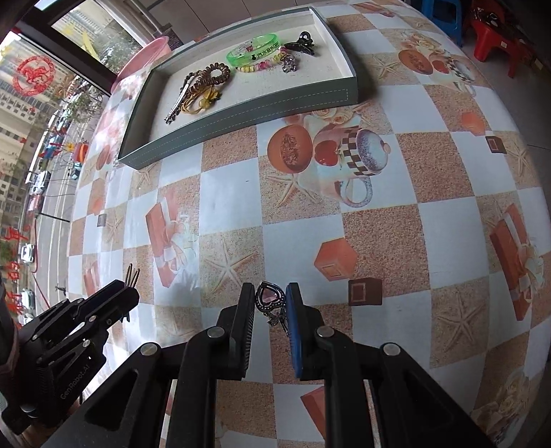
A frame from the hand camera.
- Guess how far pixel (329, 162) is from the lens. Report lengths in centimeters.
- about 17.5 centimeters
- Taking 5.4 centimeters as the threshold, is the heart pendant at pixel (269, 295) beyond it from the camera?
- yep
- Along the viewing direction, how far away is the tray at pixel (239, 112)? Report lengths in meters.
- about 0.186 meters
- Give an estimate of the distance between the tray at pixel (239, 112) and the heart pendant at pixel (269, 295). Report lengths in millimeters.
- about 161 millimeters
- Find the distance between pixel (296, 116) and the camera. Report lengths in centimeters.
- about 19.6 centimeters
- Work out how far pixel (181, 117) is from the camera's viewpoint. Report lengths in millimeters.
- about 247 millimeters
